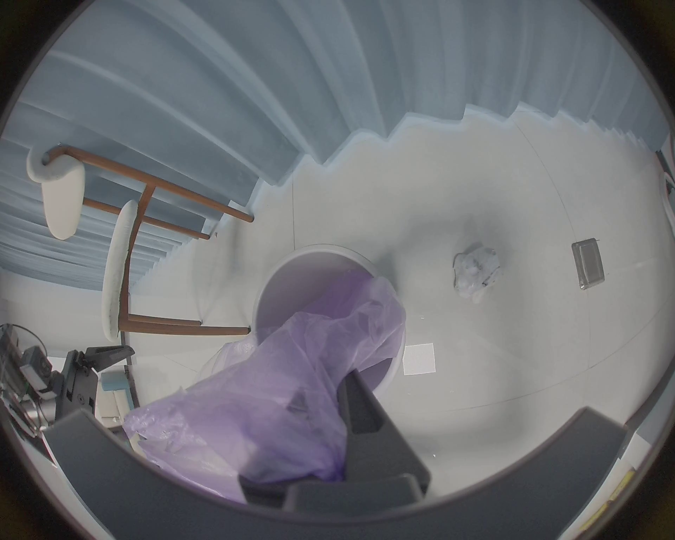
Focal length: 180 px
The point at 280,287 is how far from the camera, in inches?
11.8 in
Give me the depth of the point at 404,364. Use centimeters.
38.6 cm
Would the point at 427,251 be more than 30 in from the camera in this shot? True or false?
false
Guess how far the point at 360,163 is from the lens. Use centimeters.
51.8 cm
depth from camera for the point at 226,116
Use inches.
13.5 in
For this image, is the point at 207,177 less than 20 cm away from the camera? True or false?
false
